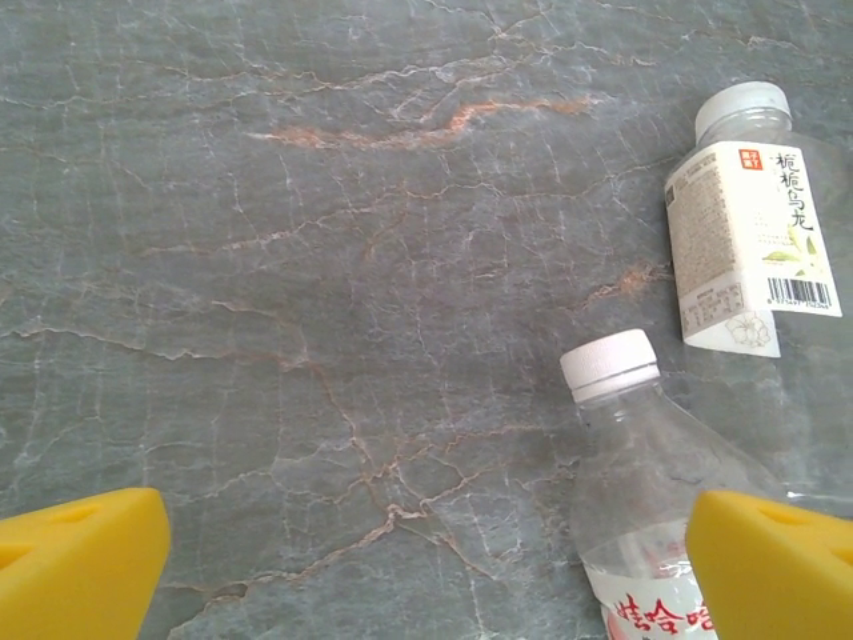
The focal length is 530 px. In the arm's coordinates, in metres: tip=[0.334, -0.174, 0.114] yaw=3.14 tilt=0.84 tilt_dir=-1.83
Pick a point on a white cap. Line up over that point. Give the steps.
White cap: at (620, 360)
Where the gripper would land: (352, 514)
Gap right in the image ≈ 0.083 m
Gap up in the image ≈ 0.049 m
Image right, in the arm's axes = (cos(yaw), sin(yaw)) = (cos(3.14), sin(3.14)) = (-1.000, 0.002)
Image up, in the arm's axes = (-sin(yaw), cos(yaw)) = (-0.002, -1.000)
Move = gap right × image right + gap up × image up = 0.083 × (-1.000, 0.002) + 0.049 × (-0.002, -1.000) = (-0.083, -0.049) m
Target = tip + move = (0.334, -0.174) + (-0.083, -0.049) = (0.251, -0.223) m
Distance to move = √((-0.083)² + (-0.049)²) = 0.096 m
Lined up to begin with (within 0.02 m)? 0.096 ≥ 0.02, so no
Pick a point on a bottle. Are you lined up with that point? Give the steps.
Bottle: at (653, 459)
Where the gripper would land: (352, 514)
Gap right in the image ≈ 0.090 m
Gap up in the image ≈ 0.016 m
Image right, in the arm's axes = (cos(yaw), sin(yaw)) = (cos(3.14), sin(3.14)) = (-1.000, 0.002)
Image up, in the arm's axes = (-sin(yaw), cos(yaw)) = (-0.002, -1.000)
Move = gap right × image right + gap up × image up = 0.090 × (-1.000, 0.002) + 0.016 × (-0.002, -1.000) = (-0.090, -0.016) m
Target = tip + move = (0.334, -0.174) + (-0.090, -0.016) = (0.244, -0.190) m
Distance to move = √((-0.090)² + (-0.016)²) = 0.091 m
Lined up (within 0.02 m)? 0.091 ≥ 0.02, so no
